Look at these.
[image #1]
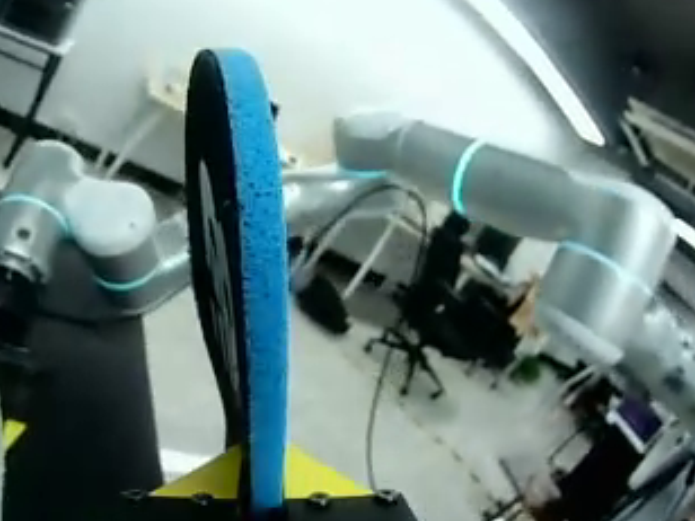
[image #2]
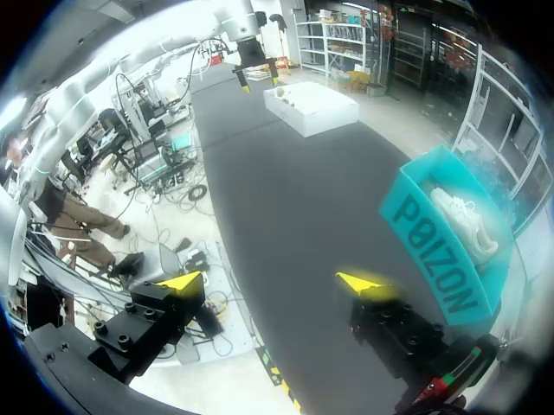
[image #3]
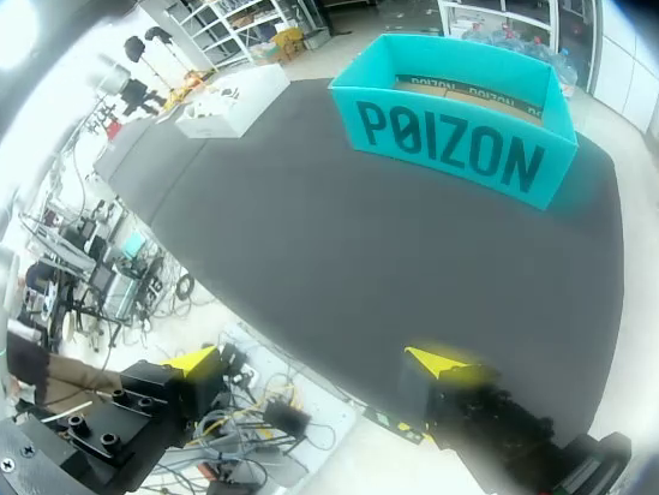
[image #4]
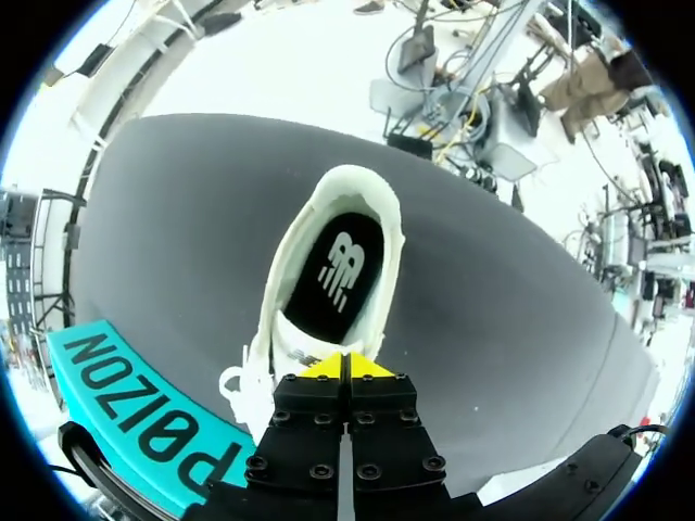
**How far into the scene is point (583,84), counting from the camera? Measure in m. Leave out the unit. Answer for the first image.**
3.6

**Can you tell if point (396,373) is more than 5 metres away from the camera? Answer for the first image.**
Nope.

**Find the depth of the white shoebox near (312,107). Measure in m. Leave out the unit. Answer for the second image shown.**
0.6

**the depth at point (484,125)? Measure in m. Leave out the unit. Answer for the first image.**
3.9

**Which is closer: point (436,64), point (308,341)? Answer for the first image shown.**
point (308,341)

